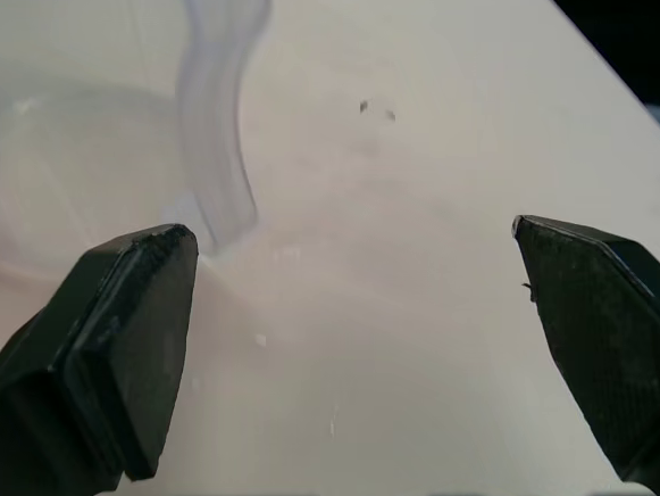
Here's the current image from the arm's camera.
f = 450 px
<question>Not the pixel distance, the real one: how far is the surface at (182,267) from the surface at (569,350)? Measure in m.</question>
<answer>Approximately 0.074 m.</answer>
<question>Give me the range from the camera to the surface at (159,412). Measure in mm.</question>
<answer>Approximately 74 mm.</answer>
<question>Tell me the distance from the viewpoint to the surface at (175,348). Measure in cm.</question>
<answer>Approximately 8.3 cm.</answer>
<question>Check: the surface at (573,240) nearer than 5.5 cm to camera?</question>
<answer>No.</answer>
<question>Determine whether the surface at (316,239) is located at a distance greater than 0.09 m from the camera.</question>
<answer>Yes.</answer>
